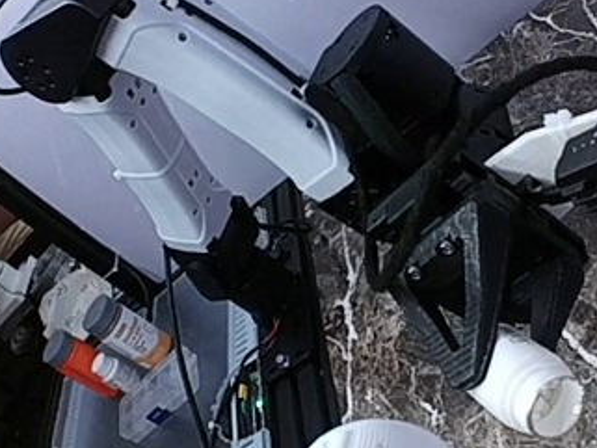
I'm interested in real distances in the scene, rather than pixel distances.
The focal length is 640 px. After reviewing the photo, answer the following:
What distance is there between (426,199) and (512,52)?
43.8 cm

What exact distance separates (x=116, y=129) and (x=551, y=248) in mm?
318

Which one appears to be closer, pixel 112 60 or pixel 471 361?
pixel 471 361

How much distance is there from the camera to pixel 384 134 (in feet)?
1.12

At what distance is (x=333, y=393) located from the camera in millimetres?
549

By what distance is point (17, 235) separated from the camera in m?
1.50

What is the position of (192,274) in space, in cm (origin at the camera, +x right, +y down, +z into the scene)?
(-10.0, 4.8, 59.8)

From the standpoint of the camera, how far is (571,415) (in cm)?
21.1

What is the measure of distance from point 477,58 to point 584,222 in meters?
0.30

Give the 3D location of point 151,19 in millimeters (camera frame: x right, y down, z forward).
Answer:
(-87, -116, 348)

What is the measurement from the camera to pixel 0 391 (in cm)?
332.5

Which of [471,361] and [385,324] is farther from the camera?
[385,324]

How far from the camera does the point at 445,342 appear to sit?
256mm

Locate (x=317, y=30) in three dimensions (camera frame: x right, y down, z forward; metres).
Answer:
(0.020, -0.225, 0.720)

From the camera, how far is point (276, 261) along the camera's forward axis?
0.66m

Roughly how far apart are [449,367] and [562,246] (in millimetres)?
88

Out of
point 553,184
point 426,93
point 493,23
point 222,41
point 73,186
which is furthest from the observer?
point 73,186

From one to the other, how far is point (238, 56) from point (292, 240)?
37.7 centimetres

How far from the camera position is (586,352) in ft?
1.28

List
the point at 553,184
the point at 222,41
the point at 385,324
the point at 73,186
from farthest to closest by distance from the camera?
the point at 73,186 > the point at 385,324 > the point at 222,41 > the point at 553,184

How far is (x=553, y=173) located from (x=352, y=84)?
0.379 ft

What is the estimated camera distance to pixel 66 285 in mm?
979

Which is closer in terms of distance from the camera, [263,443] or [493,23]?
[263,443]
